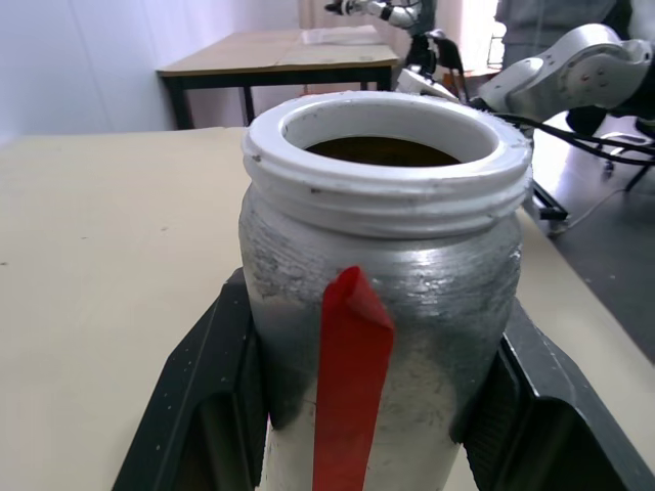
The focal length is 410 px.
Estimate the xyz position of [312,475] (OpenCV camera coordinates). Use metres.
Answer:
(-0.003, 0.042, 0.072)

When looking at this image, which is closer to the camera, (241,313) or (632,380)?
(241,313)

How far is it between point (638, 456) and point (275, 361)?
5.4 centimetres

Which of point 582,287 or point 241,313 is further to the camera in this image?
point 582,287

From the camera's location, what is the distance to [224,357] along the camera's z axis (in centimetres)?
6.1

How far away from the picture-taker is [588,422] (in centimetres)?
5.6

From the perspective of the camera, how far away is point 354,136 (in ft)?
0.24

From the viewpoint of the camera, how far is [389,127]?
7.1cm

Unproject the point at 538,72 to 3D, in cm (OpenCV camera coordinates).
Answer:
(20.4, -16.7, 38.6)

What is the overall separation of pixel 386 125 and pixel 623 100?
1.355 feet

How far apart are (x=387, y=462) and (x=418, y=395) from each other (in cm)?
1.7

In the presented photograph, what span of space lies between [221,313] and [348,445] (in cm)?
3.0

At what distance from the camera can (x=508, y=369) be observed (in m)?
0.06

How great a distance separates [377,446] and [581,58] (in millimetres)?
414

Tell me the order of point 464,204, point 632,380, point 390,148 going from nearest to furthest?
point 464,204
point 390,148
point 632,380

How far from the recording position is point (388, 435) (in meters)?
0.06

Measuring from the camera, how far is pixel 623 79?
355mm

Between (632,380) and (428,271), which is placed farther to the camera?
(632,380)

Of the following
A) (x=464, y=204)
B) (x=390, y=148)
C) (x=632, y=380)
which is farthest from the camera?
(x=632, y=380)

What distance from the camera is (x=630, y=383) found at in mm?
238

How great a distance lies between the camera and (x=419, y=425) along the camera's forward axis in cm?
6.4

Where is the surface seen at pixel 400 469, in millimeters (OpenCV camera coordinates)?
(13, 39, 69)

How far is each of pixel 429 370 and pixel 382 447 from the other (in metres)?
0.02
